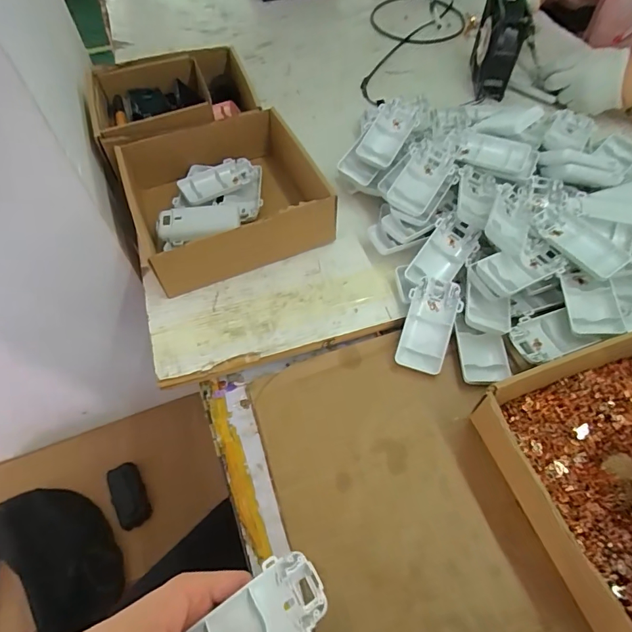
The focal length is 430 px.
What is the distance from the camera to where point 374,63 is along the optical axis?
2.353ft

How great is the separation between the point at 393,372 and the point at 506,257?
0.532 feet

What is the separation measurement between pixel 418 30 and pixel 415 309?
0.595 m

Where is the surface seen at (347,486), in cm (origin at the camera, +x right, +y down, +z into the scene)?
(2.8, 15.1, 38.0)

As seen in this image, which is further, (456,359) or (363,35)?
(363,35)

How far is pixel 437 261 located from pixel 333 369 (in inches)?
6.37

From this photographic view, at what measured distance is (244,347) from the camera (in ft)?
1.435

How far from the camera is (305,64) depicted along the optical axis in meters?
0.712

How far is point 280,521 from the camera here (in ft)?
1.225

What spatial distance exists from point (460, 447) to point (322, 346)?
163 mm

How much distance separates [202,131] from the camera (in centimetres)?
53.6

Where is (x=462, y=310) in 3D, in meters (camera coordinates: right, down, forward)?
(0.147, -0.006, 0.430)

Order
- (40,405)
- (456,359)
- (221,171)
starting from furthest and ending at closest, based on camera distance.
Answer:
(40,405) > (221,171) > (456,359)

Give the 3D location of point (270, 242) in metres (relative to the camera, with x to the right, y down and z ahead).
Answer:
(-0.049, -0.080, 0.464)

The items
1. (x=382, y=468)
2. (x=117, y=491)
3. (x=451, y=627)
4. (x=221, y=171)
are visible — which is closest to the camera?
(x=451, y=627)

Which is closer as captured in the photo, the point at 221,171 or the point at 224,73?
the point at 221,171

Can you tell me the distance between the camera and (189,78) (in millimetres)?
625

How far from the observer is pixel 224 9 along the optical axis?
824 mm

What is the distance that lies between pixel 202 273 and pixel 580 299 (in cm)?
38.6

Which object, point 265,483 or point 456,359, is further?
point 456,359

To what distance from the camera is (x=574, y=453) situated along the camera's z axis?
0.366m

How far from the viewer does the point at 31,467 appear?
78.2 centimetres

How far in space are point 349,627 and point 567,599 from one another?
16.5cm
